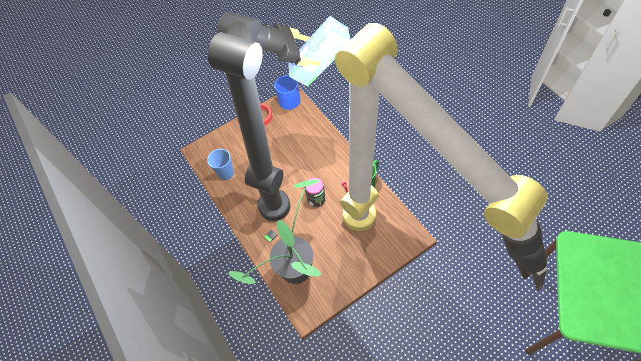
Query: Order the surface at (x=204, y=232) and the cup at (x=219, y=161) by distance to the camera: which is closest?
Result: the cup at (x=219, y=161)
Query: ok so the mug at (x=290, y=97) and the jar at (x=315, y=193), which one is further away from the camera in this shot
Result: the mug
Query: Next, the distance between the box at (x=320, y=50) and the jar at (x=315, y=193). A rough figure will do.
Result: 0.4 meters
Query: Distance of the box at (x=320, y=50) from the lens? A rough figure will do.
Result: 1.4 meters
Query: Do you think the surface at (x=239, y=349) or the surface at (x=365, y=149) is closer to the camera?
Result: the surface at (x=365, y=149)
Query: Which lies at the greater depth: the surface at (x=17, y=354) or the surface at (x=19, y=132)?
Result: the surface at (x=17, y=354)
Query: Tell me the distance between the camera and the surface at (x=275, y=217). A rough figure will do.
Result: 1.5 meters
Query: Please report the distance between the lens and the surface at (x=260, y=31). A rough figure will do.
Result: 1.2 meters
